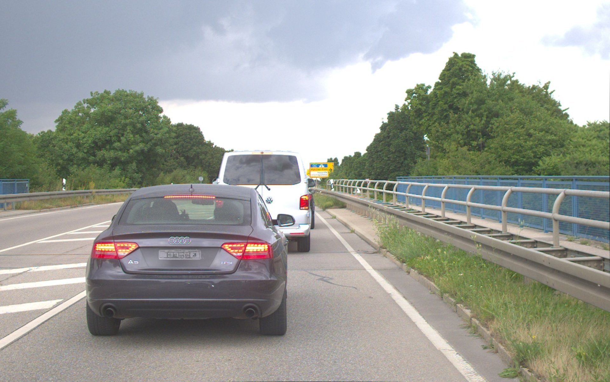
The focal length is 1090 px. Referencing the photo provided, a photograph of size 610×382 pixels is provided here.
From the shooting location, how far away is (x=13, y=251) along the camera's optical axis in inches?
828

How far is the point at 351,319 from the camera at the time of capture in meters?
11.4

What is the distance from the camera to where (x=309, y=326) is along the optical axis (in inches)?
425

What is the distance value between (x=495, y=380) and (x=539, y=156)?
40.9m

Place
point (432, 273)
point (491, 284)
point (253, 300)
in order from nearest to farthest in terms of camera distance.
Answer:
point (253, 300) → point (491, 284) → point (432, 273)

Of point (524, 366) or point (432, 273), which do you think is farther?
point (432, 273)

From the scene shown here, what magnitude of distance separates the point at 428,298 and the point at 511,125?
37755mm

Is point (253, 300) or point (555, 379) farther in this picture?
point (253, 300)

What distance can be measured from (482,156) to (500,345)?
41.8 metres

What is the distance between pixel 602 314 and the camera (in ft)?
30.5

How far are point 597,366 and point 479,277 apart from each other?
4.97m

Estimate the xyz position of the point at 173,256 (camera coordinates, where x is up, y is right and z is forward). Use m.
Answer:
(-0.58, -1.09, 9.24)

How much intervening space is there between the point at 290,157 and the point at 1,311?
926cm

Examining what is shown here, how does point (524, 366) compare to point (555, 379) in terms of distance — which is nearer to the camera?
point (555, 379)

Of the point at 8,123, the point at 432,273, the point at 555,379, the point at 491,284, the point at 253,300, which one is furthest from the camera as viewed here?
the point at 8,123

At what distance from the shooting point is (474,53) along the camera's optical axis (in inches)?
2189

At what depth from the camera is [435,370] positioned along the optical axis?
27.9 ft

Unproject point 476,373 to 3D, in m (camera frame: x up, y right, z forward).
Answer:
(-1.41, 1.32, 8.30)

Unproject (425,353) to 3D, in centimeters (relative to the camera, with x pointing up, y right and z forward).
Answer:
(-140, 105, 927)

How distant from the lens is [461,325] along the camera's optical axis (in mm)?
10927

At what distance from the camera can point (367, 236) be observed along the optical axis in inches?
1039

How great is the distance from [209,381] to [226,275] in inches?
48.6

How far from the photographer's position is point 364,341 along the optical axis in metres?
9.78
